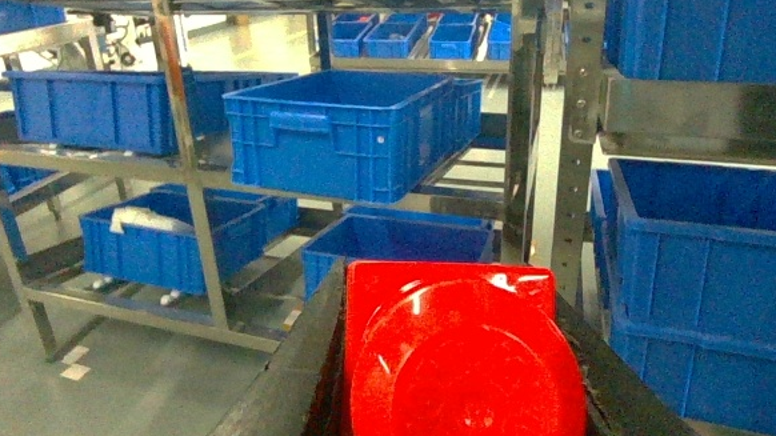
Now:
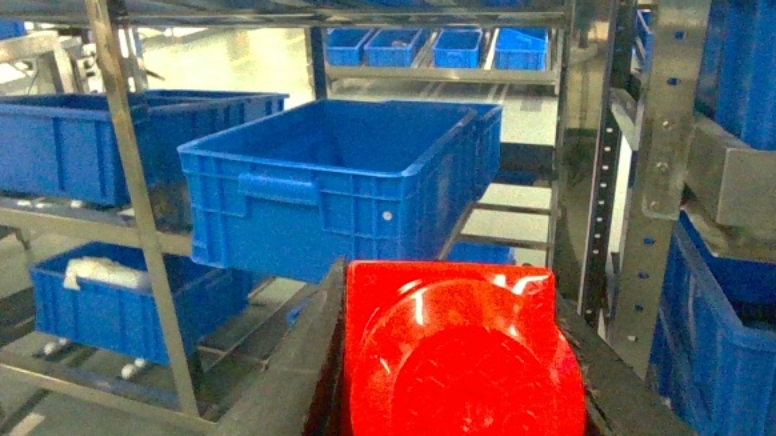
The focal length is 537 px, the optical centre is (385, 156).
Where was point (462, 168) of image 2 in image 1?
[441, 119]
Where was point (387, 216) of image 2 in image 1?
[380, 140]
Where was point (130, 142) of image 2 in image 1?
[180, 95]
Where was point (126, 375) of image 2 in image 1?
[164, 302]
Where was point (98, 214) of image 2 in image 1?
[147, 160]
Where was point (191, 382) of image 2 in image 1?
[223, 301]
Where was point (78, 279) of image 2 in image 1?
[122, 224]
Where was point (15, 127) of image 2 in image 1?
[77, 91]
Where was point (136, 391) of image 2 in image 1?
[174, 313]
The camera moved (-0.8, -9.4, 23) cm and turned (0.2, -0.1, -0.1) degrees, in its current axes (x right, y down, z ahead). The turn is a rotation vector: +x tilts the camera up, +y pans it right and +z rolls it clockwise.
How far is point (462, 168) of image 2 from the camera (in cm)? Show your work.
Same point in image 1: (441, 119)
Lens distortion: small
Corrected for the turn = (441, 119) rotated by (-0.2, 0.1, 0.1) degrees = (442, 121)
Shift in y = 121 − 168 = -47 px
Pixels from centre = 121 − 156 = -35 px
Depth = (focal length × move down − pixels from centre × move ahead) / shift = (537 × (-9.4) − (-35) × 23) / (-47) = (-5047.8 − (-805)) / (-47) = -4242.8 / (-47) = 90.3 cm
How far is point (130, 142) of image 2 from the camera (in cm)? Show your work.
Same point in image 1: (180, 95)
Lens distortion: small
Corrected for the turn = (180, 95) rotated by (-0.2, 0.1, 0.1) degrees = (181, 97)
Shift in x = 181 − 130 = 51 px
Pixels from centre = 181 − 385 = -204 px
Depth = (focal length × move right − pixels from centre × move ahead) / shift = (537 × (-0.8) − (-204) × 23) / 51 = (-429.6 − (-4692)) / 51 = 4262.4 / 51 = 83.6 cm
